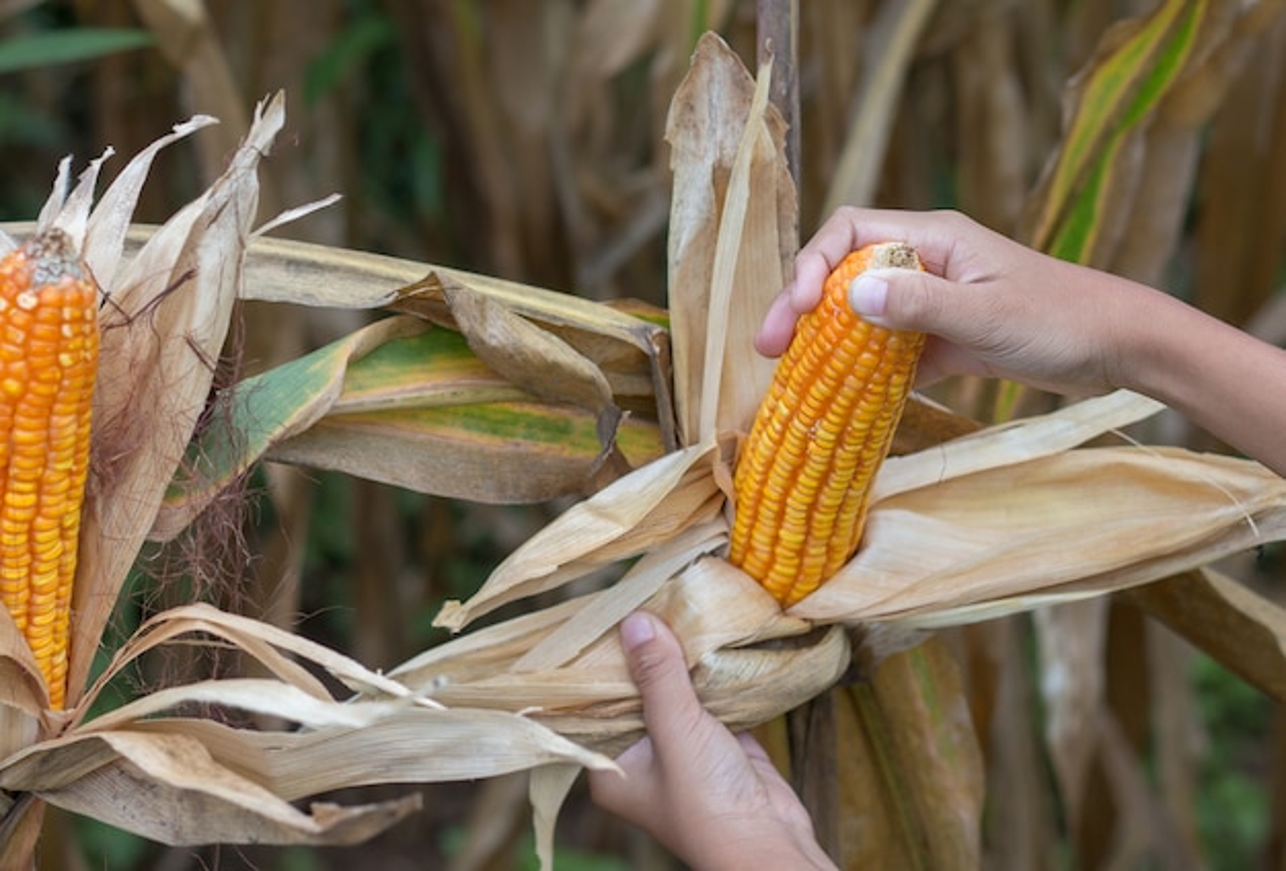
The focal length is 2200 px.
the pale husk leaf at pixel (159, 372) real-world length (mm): 248
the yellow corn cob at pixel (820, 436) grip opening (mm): 52
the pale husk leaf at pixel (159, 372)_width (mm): 44
